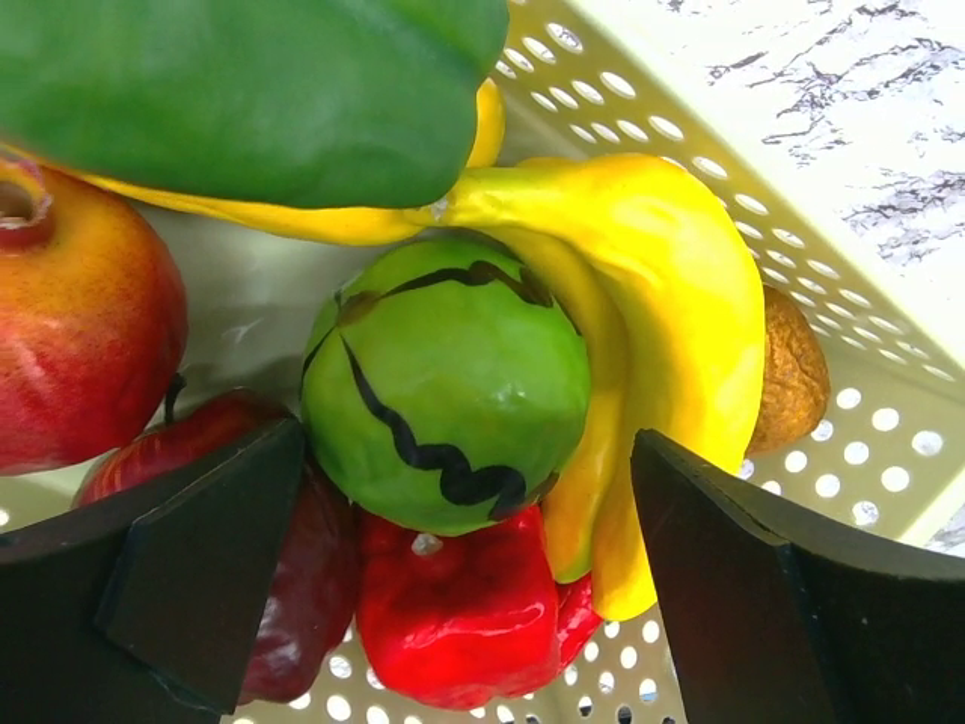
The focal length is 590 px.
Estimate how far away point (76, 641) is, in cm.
6.9
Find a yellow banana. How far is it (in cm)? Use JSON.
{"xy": [661, 245], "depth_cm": 12.9}
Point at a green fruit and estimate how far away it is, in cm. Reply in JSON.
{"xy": [447, 380], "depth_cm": 13.1}
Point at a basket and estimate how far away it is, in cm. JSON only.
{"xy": [584, 83], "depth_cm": 13.4}
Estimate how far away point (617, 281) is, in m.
0.14
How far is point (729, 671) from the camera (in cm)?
8.8
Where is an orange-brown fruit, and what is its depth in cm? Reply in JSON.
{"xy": [795, 395], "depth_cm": 19.6}
